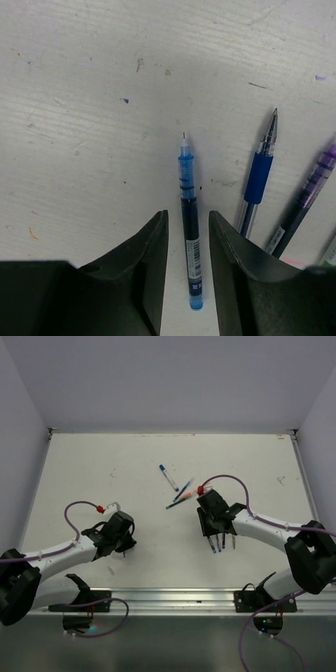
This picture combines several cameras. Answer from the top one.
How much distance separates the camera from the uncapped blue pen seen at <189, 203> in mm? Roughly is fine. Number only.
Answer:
162
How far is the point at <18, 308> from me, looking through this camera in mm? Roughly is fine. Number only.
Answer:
32
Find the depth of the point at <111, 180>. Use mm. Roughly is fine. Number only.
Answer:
170
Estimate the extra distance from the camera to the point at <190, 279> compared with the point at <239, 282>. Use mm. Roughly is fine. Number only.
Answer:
120
